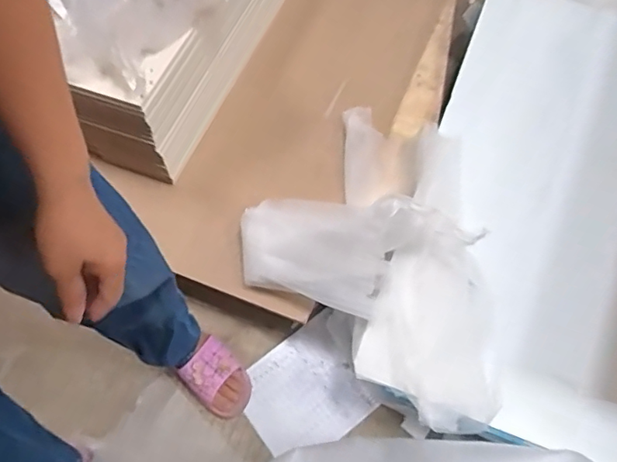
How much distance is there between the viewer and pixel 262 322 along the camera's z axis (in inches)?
41.92

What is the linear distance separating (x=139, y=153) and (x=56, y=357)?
43.9 centimetres

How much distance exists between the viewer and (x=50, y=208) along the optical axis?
398 mm

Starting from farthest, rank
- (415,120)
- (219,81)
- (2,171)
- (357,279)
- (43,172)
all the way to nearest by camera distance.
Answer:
1. (415,120)
2. (219,81)
3. (357,279)
4. (2,171)
5. (43,172)

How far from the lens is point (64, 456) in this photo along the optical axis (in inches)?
33.68

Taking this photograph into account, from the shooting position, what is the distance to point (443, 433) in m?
0.78

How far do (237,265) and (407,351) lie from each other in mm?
354

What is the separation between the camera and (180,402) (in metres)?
0.99

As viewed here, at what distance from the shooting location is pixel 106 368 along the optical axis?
1037 millimetres

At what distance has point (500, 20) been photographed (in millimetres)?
1295

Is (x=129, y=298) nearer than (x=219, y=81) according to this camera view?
Yes

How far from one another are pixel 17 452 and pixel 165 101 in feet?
2.03

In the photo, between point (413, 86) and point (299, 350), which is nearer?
point (299, 350)

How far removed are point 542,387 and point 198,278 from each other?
625mm

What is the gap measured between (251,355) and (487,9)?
39.66 inches

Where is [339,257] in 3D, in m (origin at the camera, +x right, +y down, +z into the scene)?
(0.053, 0.045, 0.875)

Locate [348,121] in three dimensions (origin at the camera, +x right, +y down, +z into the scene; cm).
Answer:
(8.6, -24.0, 113.0)

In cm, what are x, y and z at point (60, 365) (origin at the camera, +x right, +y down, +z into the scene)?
(-49.1, 26.6, 102.4)

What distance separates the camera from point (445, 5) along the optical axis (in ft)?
4.11

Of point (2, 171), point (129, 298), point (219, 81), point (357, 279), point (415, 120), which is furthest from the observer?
point (415, 120)

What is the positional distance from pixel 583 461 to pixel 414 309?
32.3 cm

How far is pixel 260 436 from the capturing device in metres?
0.96

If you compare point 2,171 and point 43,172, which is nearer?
point 43,172
